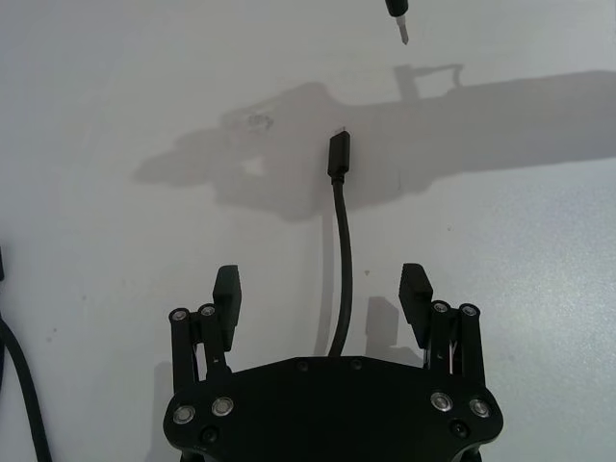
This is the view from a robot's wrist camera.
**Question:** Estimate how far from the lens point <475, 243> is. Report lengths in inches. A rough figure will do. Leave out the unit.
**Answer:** 8

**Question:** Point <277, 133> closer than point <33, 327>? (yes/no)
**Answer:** No.

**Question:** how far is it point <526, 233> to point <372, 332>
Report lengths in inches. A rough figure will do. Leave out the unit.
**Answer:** 4

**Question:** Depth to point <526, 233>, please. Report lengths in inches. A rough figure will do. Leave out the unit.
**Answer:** 8

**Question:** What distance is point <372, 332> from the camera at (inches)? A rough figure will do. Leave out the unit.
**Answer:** 7

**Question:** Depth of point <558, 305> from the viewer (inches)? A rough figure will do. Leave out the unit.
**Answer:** 7

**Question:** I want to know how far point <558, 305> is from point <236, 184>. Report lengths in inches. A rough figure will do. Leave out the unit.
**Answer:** 7

